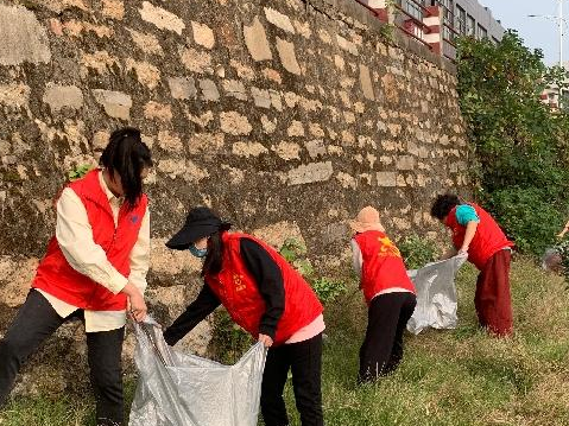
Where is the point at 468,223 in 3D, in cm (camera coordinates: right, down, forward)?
(148, 9, 566)

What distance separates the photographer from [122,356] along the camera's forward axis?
13.4 ft

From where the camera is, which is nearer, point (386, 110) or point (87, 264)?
point (87, 264)

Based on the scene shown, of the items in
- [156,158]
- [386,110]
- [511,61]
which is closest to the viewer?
[156,158]

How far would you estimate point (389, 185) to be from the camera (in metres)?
8.39

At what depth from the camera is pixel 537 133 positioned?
1104 centimetres

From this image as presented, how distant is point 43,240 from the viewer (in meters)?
3.59

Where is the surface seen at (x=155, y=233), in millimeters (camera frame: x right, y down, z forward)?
(-801, 127, 4416)

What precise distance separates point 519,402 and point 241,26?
3494 mm

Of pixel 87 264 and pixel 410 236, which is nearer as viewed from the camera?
pixel 87 264

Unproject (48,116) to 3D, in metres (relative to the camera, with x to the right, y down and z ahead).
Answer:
(-1.22, -0.50, 3.72)

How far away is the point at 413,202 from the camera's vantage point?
9123 mm

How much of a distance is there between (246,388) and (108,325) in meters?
0.66

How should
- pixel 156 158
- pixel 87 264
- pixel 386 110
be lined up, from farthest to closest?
pixel 386 110, pixel 156 158, pixel 87 264

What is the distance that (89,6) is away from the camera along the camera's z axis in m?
4.16

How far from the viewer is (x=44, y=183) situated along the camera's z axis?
11.9ft

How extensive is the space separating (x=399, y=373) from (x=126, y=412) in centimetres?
191

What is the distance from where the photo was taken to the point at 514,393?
4.37 metres

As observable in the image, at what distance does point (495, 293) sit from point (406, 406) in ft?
6.89

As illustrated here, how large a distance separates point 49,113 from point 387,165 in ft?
17.4

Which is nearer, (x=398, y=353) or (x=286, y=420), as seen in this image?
(x=286, y=420)

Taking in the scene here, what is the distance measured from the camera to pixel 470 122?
452 inches

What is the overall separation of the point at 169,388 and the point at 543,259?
695 centimetres
